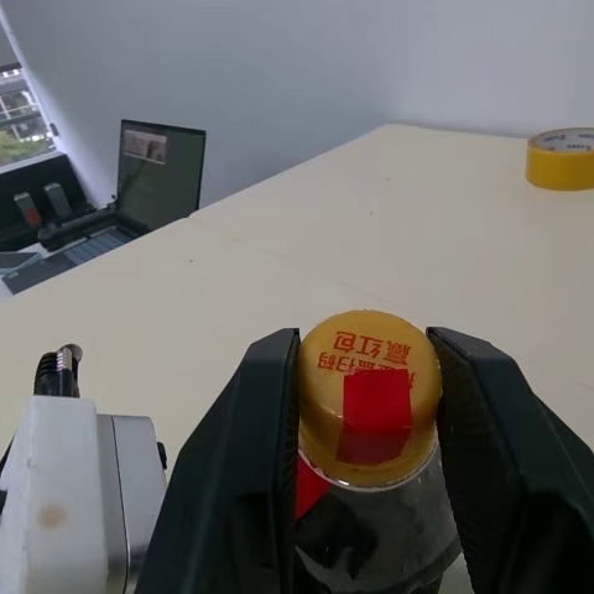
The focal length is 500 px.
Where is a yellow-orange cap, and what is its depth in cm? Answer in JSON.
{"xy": [366, 413], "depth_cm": 8.0}
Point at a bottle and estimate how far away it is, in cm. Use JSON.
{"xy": [348, 378], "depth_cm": 8.4}
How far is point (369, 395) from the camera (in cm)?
8.2
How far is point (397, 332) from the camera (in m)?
0.092
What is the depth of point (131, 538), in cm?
9.9
